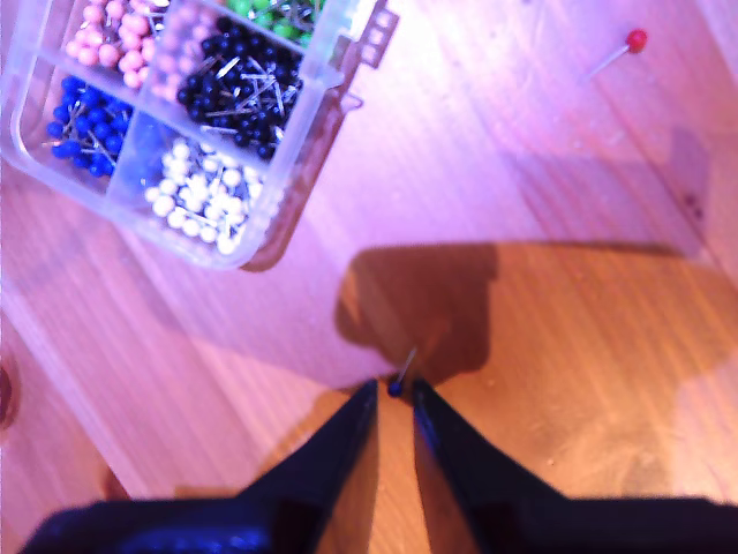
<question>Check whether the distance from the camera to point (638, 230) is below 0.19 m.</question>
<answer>yes</answer>
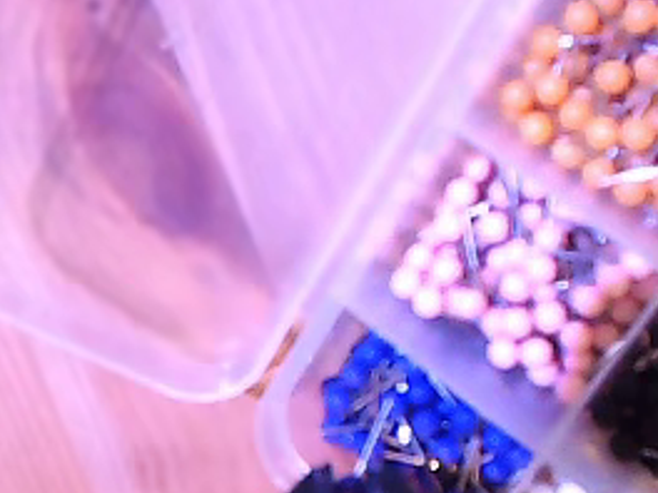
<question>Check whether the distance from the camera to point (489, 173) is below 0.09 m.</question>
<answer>no</answer>
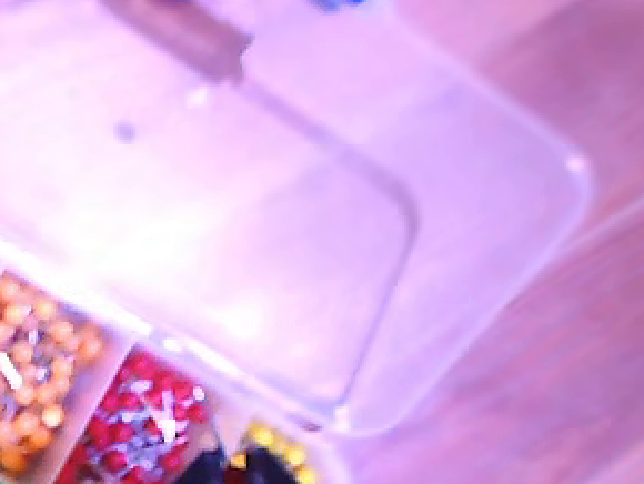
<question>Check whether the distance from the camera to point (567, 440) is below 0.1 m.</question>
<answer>no</answer>
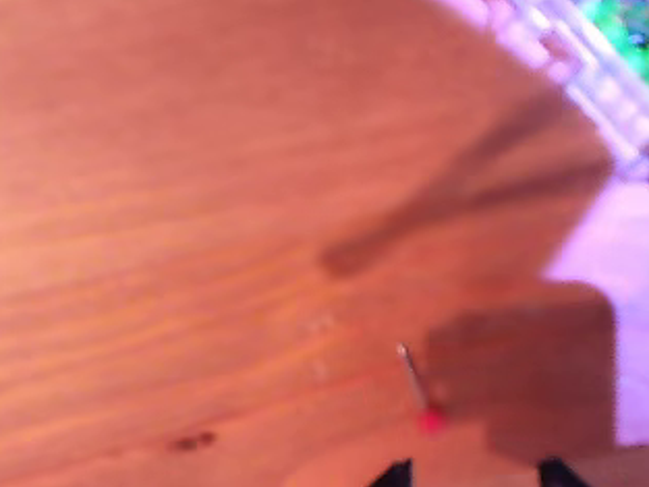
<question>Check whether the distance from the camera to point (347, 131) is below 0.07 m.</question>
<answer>no</answer>
